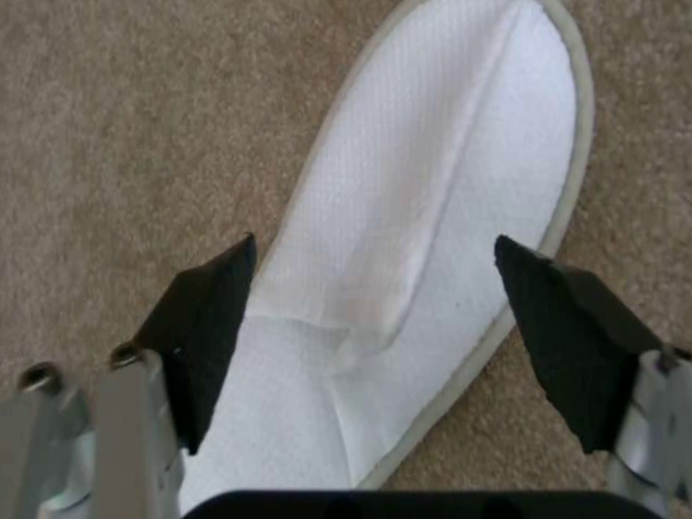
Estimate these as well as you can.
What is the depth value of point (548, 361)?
About 10.1 cm
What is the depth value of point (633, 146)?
About 16.3 cm
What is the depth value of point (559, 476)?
About 15.6 cm
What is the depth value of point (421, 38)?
About 17.2 cm
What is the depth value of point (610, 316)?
About 8.4 cm
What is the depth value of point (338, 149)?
About 18.0 cm
